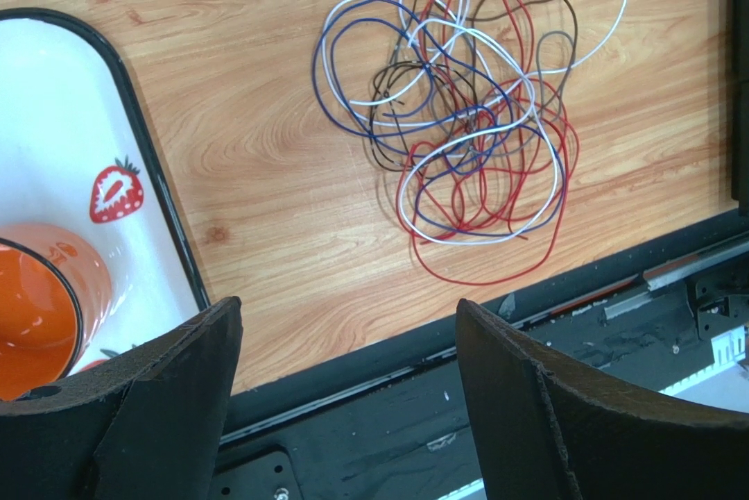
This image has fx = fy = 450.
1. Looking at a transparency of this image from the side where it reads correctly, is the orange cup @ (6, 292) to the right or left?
left
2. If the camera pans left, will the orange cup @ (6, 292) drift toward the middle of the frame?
yes
